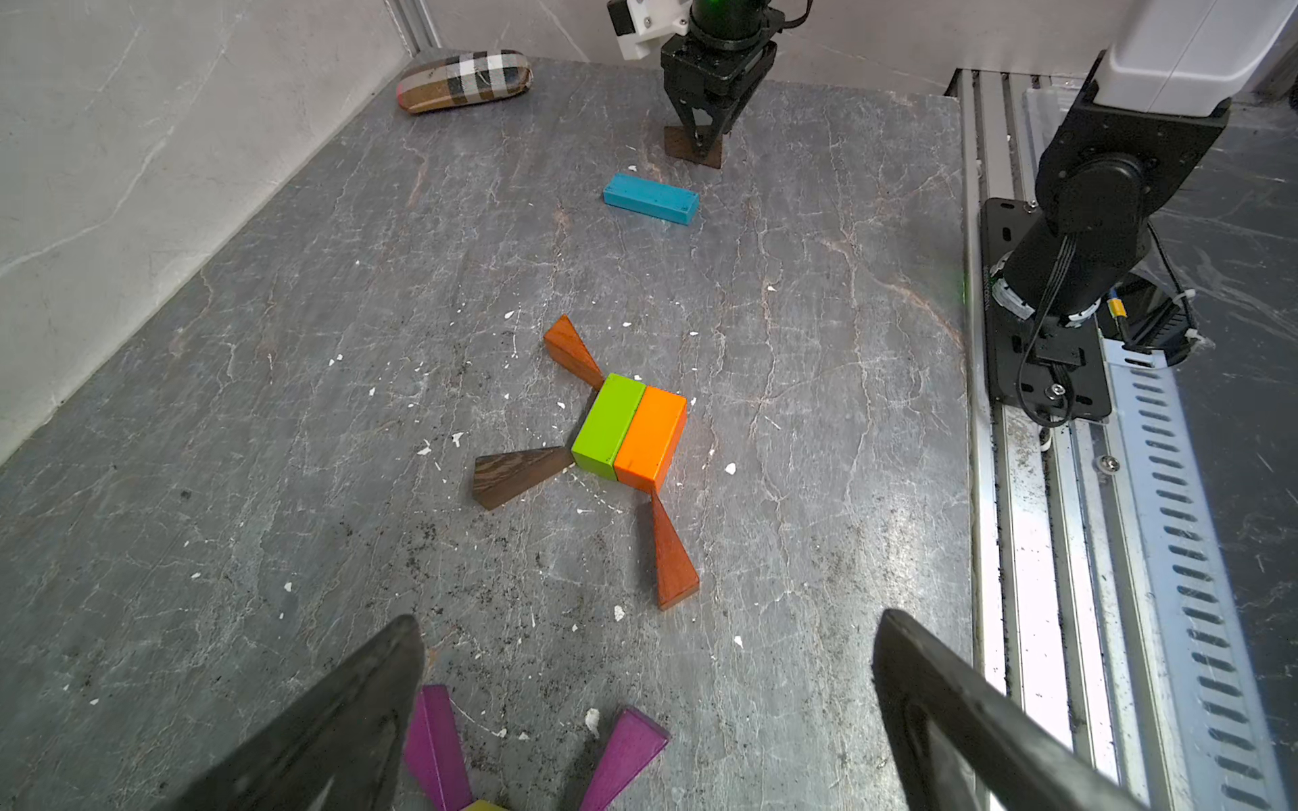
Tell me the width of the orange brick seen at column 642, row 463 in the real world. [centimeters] 3.3 cm
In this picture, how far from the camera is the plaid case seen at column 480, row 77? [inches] 21.1 in
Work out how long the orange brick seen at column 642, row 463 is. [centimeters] 6.3 cm
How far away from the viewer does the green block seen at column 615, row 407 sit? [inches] 12.2 in
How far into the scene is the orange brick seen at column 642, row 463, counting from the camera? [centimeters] 28.7 cm
